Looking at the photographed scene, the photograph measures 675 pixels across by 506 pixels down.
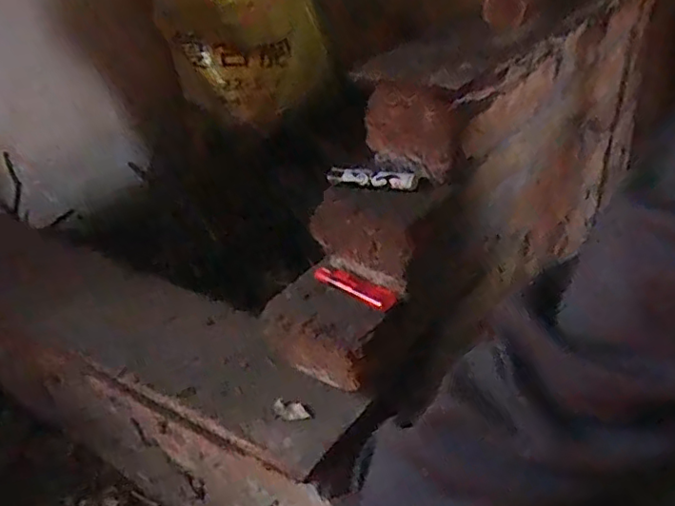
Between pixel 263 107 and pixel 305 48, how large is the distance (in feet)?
0.450

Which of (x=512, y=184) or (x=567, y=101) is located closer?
(x=512, y=184)

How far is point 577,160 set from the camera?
2.636ft

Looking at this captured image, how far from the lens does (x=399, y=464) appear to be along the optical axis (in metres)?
0.395

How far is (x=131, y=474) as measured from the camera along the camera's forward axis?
0.877 meters

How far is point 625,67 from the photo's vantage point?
88.6 centimetres

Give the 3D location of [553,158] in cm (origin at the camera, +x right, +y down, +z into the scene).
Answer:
(26.9, -11.8, 72.1)

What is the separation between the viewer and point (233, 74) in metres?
1.088

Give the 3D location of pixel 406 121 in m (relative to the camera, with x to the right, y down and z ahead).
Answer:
(0.063, -0.117, 0.529)

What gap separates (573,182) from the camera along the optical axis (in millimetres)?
818

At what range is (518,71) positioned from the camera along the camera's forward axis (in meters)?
0.564

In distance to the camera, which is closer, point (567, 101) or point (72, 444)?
point (567, 101)

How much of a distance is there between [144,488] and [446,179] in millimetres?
629

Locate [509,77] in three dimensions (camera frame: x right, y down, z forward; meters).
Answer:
(0.164, -0.167, 0.552)

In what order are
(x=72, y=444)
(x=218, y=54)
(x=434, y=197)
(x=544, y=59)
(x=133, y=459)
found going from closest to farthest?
1. (x=434, y=197)
2. (x=544, y=59)
3. (x=133, y=459)
4. (x=72, y=444)
5. (x=218, y=54)

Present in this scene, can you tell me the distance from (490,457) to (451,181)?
0.889 feet

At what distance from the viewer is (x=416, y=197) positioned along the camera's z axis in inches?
20.61

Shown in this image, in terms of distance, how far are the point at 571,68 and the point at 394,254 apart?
364 mm

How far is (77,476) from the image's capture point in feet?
3.080

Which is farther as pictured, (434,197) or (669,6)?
(669,6)

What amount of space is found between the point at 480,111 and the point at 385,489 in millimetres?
325

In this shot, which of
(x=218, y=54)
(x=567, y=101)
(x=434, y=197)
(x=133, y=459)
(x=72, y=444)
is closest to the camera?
(x=434, y=197)

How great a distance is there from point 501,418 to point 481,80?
308mm
